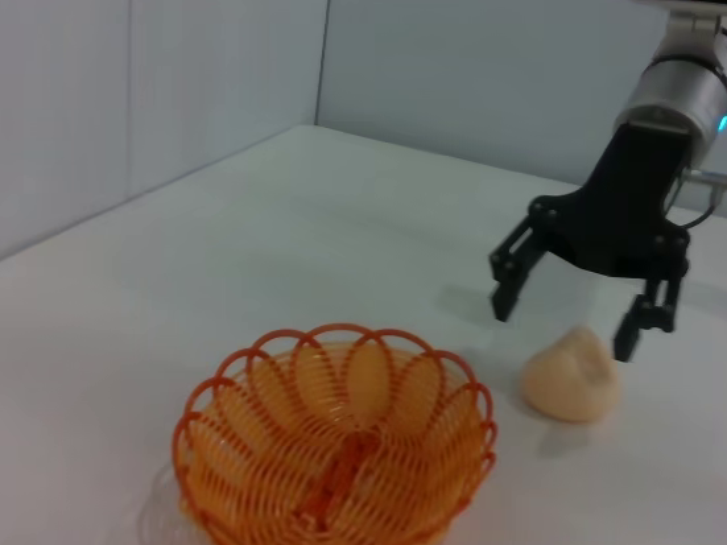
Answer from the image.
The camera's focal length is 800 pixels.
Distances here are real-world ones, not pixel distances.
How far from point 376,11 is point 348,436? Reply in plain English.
Close to 600mm.

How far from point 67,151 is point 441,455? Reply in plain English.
Close to 348mm.

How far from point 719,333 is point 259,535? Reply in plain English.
Close to 425mm.

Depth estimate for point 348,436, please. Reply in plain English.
Close to 409mm.

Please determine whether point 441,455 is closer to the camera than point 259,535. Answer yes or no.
no

